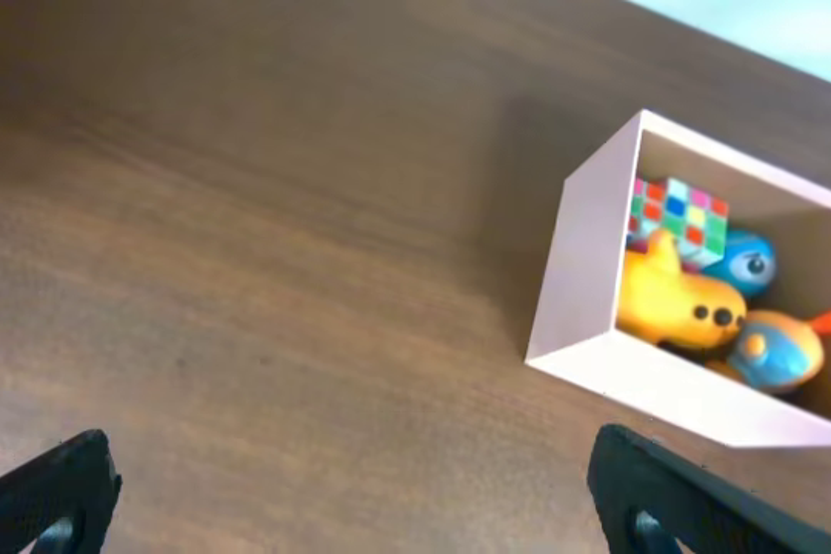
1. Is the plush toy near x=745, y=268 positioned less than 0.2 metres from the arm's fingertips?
No
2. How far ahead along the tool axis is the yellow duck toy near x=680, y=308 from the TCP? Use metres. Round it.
0.25 metres
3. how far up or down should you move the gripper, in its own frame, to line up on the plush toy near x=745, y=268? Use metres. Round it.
Down: 0.10 metres
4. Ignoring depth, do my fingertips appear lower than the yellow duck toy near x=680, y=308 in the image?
Yes
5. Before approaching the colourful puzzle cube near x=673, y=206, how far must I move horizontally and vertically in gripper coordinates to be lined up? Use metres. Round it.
Right: 0.25 metres / down: 0.05 metres
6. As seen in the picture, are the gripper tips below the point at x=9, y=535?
No
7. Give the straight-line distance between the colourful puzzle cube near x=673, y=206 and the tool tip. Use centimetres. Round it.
40 centimetres
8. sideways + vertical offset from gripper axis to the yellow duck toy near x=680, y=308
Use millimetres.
Right: 235 millimetres / down: 107 millimetres
